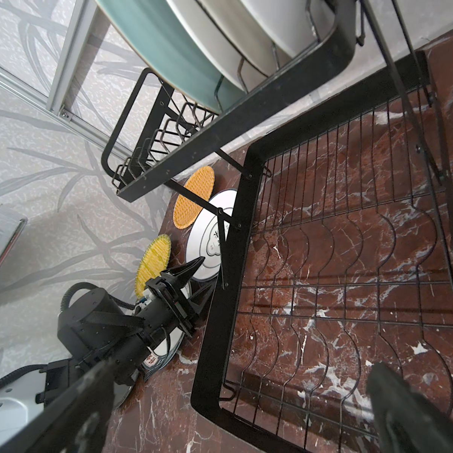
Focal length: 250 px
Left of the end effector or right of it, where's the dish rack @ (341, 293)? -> Right
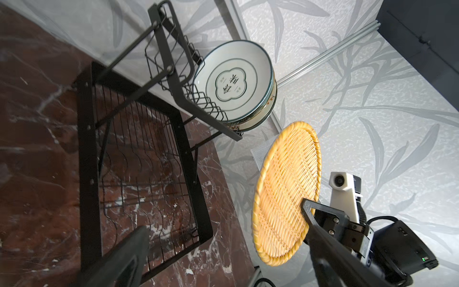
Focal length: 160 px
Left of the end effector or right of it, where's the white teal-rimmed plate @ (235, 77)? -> Right
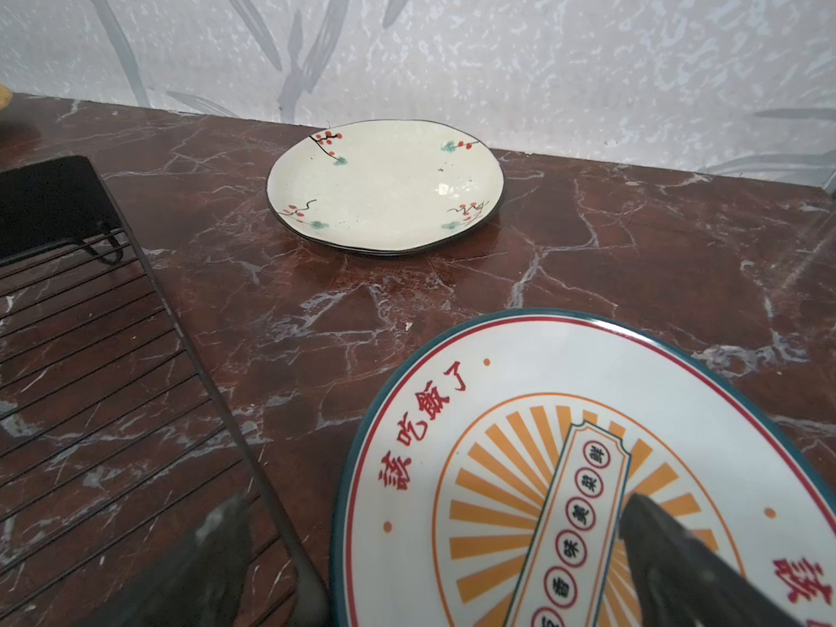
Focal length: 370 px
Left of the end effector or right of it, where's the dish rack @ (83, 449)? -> Left
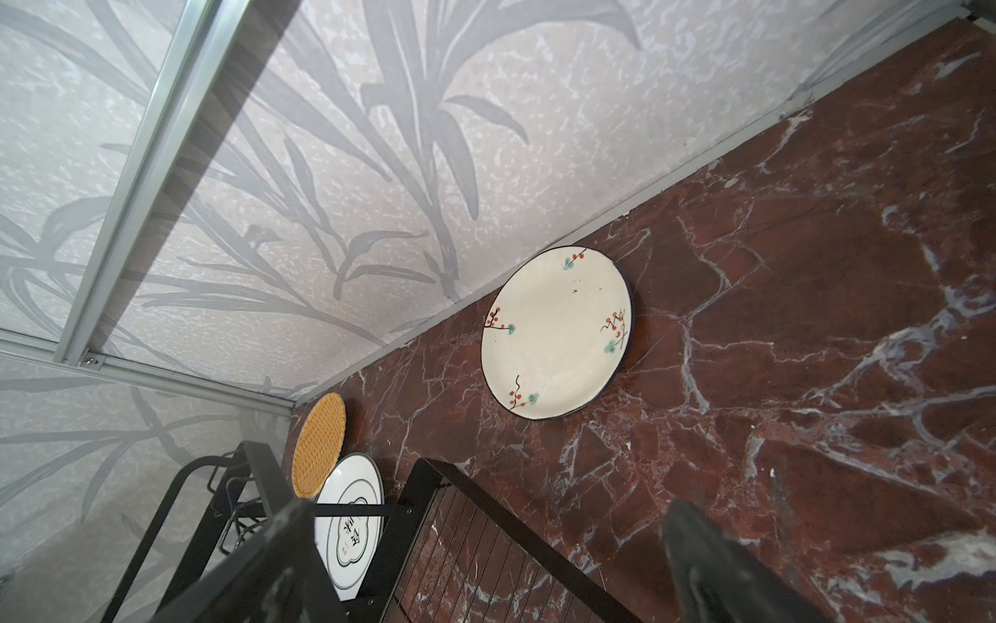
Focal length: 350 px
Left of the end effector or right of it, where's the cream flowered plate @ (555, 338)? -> Right
